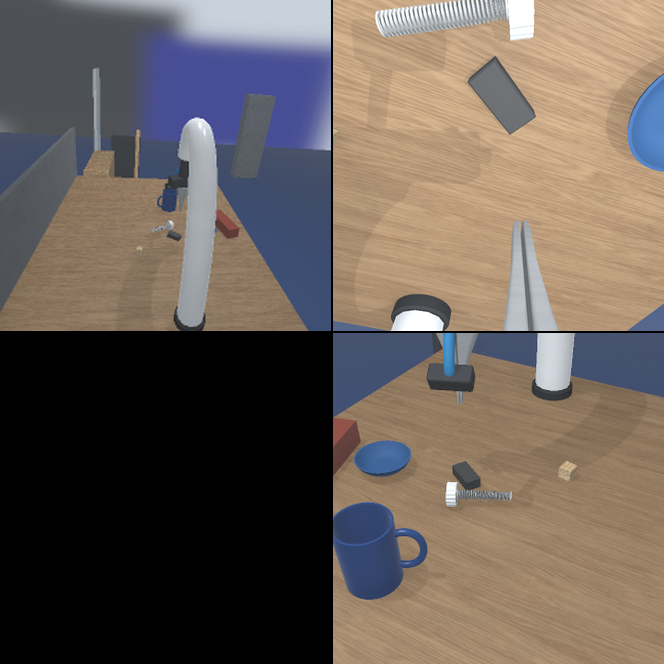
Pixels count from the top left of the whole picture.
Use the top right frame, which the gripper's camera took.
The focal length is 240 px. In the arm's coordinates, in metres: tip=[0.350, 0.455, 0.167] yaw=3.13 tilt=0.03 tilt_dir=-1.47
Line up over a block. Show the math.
Block: at (501, 95)
Going straight down, the gripper lands at: (511, 116)
Gap right in the image: about -0.008 m
Gap up in the image: about 0.016 m
Image right, in the arm's axes = (cos(yaw), sin(yaw)) = (cos(3.13), sin(3.13)) = (-1.000, 0.012)
Image up, in the arm's axes = (-sin(yaw), cos(yaw)) = (-0.012, -1.000)
Move = gap right * image right + gap up * image up = -0.008 * (-1.000, 0.012) + 0.016 * (-0.012, -1.000) = (0.008, -0.016) m
Target = tip + move = (0.350, 0.455) + (0.008, -0.016) = (0.358, 0.439) m
Distance to move = sqrt(0.008^2 + (-0.016)^2) = 0.018 m
Already lined up (within 0.02 m)? 0.018 < 0.02, so yes
